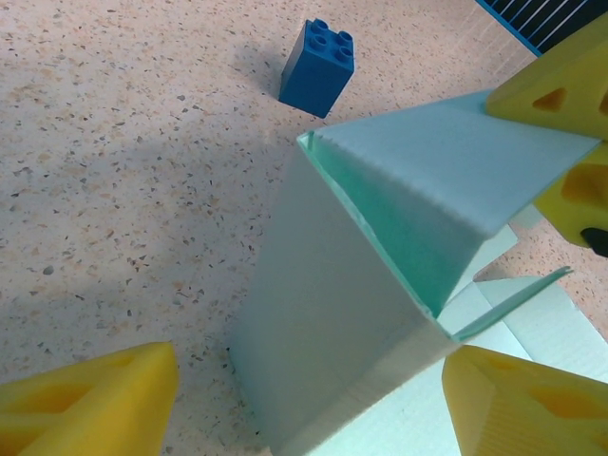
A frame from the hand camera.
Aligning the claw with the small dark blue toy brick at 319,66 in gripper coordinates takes 0.2 in right and 2.3 in up.
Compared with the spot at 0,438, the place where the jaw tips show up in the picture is higher.
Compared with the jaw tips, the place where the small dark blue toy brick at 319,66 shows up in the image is higher.
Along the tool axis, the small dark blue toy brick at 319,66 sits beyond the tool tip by 6.2 in.
